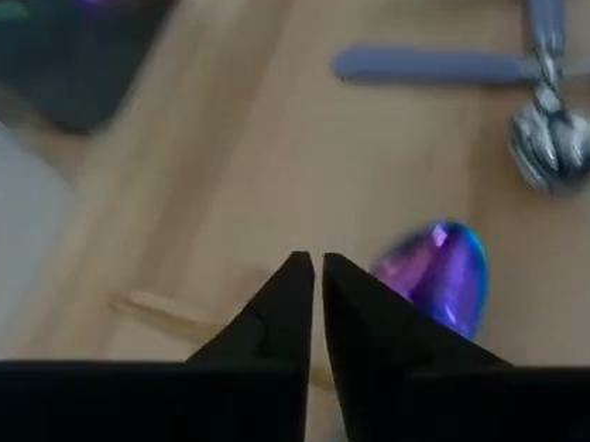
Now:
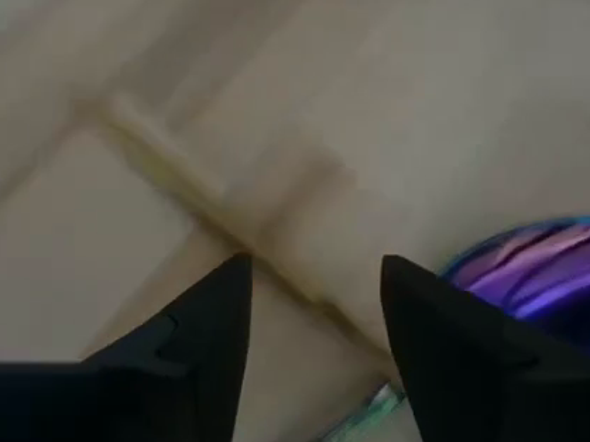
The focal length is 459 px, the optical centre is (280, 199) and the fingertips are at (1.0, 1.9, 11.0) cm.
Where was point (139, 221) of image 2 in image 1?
[163, 357]
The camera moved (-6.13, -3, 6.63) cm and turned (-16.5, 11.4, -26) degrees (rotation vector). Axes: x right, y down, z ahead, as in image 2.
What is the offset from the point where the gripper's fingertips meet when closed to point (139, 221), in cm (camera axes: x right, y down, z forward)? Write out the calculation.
Match in image 1: (163, 357)
Lens distortion: small
Corrected for the turn = (163, 357) rotated by (16.5, -11.4, 26) degrees = (37, 140)
Disparity in x = 37 − 139 = -102 px
Pixels from centre = 37 − 280 = -243 px
Depth = (focal length × move right − pixels from centre × move ahead) ÷ disparity = (459 × (-6.13) − (-243) × 6.63) ÷ (-102) = (-2813.67 − (-1611.09)) ÷ (-102) = -1202.58 ÷ (-102) = 11.8 cm
Right of the camera = (x − centre x) × depth ÷ focal length = (139 − 280) × 11.8 ÷ 459 = -3.6 cm
Down from the camera = (y − centre y) × depth ÷ focal length = (221 − 199) × 11.8 ÷ 459 = 0.6 cm
Offset = (right, down, depth) − fingertips = (-3.6, 0.6, 11.8) − (1.0, 1.9, 11.0) = (-4.6, -1.3, 0.8) cm
Would closing now pinch that exact spot? maybe
